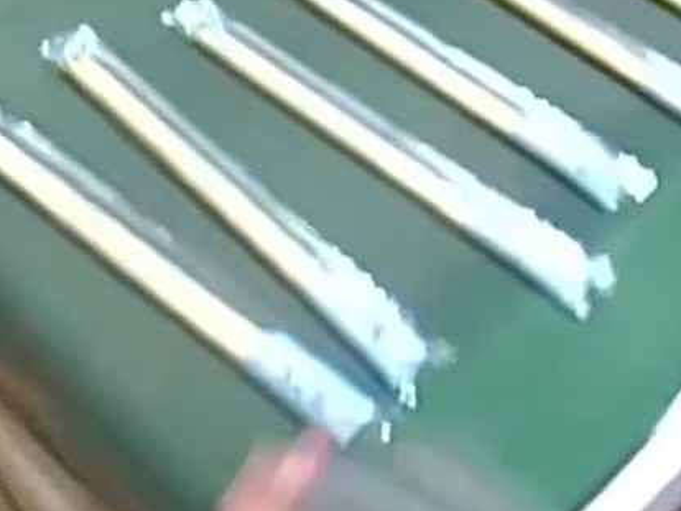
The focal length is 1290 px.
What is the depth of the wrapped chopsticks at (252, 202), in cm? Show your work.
Edge pixels: (68, 32), (420, 375)
Actual size ≈ 19.1 cm
Size in pixels = √((420 − 68)² + (375 − 32)²) = 491 px
Depth = focal length × actual size ÷ size in pixels = 1290 × 19.1 ÷ 491 = 50.2 cm
